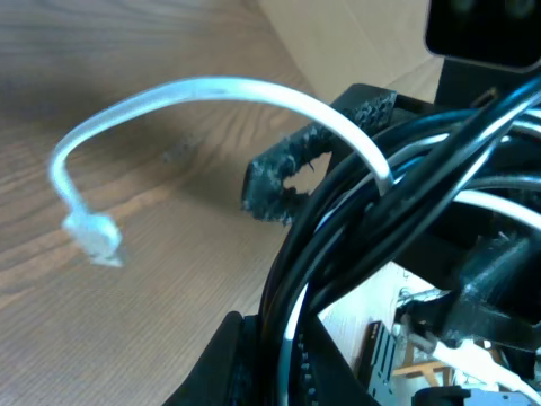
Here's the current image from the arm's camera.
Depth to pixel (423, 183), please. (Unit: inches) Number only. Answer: 2.9
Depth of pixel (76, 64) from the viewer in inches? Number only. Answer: 15.8
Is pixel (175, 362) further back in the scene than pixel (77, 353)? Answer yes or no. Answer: Yes
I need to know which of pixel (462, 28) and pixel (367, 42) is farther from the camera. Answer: pixel (367, 42)
